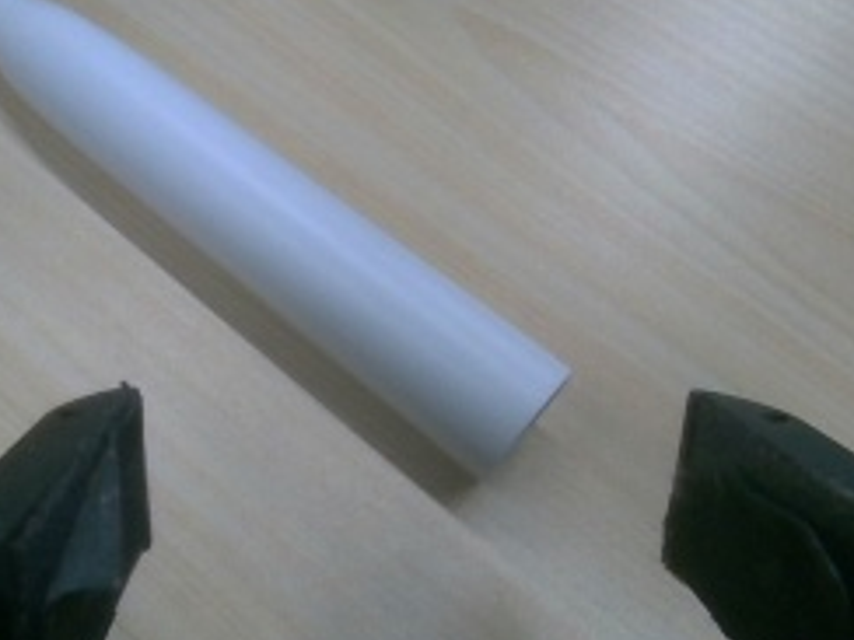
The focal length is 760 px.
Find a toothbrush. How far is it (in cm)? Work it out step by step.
Position in the image: (264, 225)
Opposite edges: (215, 259), (289, 166)
Size in pixels = √((289 - 215)² + (259 - 166)²) = 119 px
True size ≈ 2.4 cm
Distance from the camera = focal length · true size / size in pixels = 760 · 2.4 / 119 = 15.3 cm
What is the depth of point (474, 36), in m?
0.205
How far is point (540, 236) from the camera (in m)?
0.178
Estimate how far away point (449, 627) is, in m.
0.137
